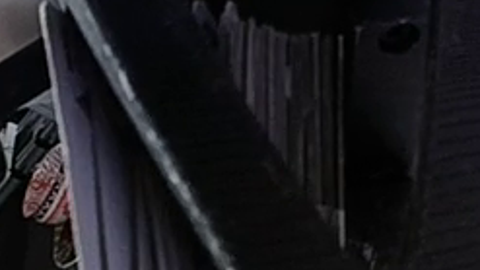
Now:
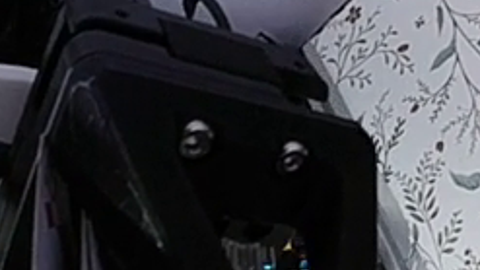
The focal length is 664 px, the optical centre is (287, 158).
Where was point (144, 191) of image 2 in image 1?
moved
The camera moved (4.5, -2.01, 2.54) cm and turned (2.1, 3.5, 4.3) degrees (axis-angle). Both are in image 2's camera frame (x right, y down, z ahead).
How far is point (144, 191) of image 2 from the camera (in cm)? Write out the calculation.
Same point in image 1: it moved, so can't triangulate
Depth by eye ≈ 10.1 cm
